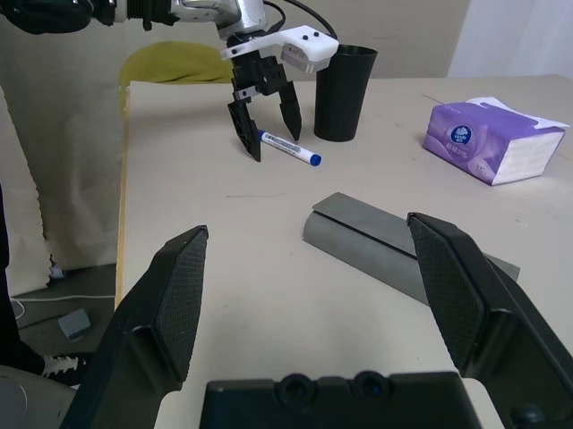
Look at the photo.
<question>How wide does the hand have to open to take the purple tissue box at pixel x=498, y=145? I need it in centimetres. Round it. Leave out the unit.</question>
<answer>10</answer>
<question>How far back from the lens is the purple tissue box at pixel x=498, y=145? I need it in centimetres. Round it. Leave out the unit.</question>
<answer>40</answer>
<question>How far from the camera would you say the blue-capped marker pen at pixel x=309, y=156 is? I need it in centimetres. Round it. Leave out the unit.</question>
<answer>43</answer>
